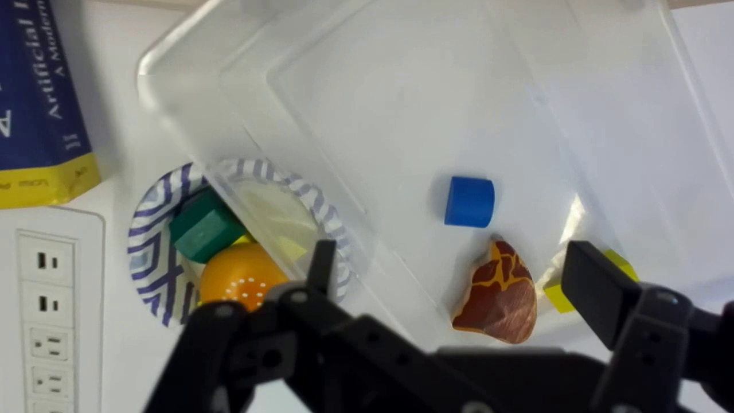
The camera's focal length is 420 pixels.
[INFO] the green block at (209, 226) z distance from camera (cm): 27.5
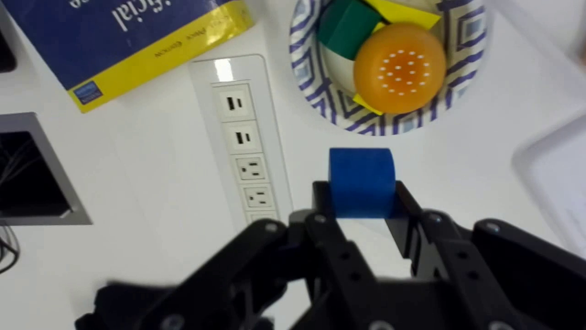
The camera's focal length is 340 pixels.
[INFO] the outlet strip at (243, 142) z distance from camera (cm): 35.5
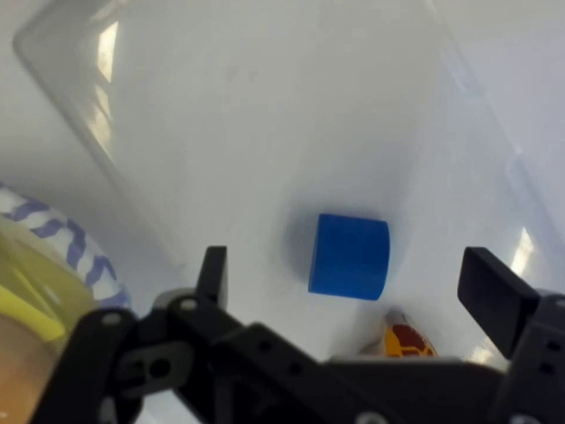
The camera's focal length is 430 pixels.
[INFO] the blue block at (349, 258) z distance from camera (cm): 17.9
